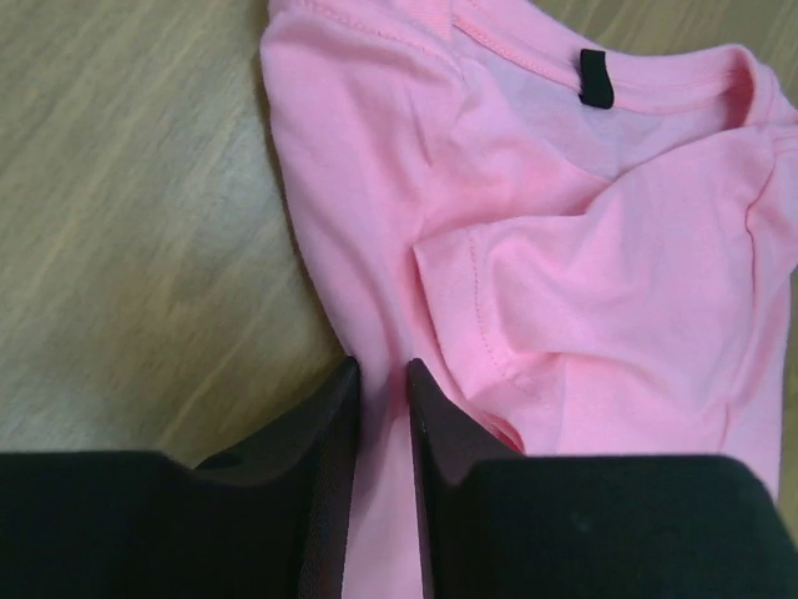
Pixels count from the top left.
To put the pink cloth near (580, 262) dead centre, is aiming the camera a bit more to the left the correct fix?
no
Hit the pink cloth near (580, 262) sideways toward the farthest side edge of the frame. Which way is that, left or right?
left
